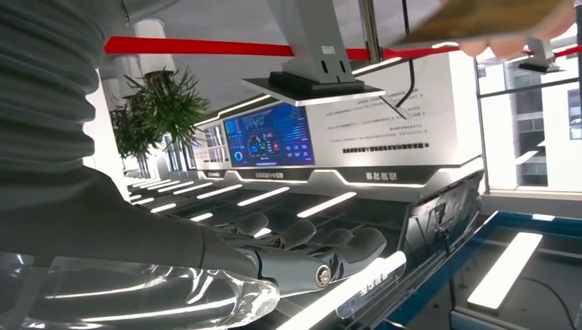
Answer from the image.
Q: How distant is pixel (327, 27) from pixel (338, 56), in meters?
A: 0.108 meters
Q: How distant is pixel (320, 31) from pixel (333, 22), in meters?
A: 0.091 meters
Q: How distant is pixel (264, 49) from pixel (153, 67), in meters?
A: 1.909 meters
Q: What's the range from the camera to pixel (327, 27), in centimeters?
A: 107.8 centimeters
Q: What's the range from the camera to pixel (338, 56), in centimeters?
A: 108.5 centimeters
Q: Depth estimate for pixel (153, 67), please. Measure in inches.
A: 98.8 inches
